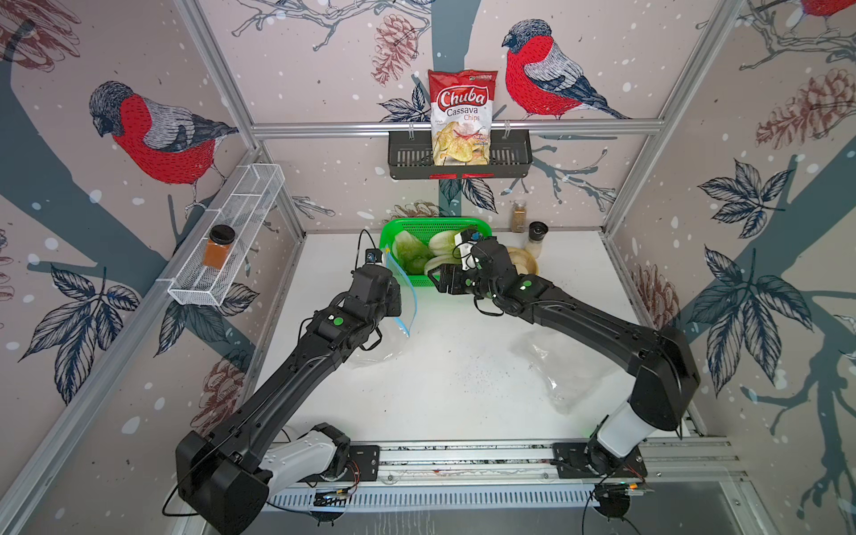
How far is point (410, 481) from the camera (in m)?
0.728
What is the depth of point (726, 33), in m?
0.759
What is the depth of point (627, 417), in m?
0.543
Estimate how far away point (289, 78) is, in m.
0.861
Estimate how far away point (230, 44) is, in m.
0.791
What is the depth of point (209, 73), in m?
0.809
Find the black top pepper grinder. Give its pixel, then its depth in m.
(537, 230), 1.077 m
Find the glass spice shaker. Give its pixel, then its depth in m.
(519, 209), 1.204 m
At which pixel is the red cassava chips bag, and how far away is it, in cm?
(461, 100), 86.4 cm
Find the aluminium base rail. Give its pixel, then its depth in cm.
(474, 475), 73.6 cm
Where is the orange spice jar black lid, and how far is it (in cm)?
(221, 236), 67.3 cm
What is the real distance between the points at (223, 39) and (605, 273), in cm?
128.9
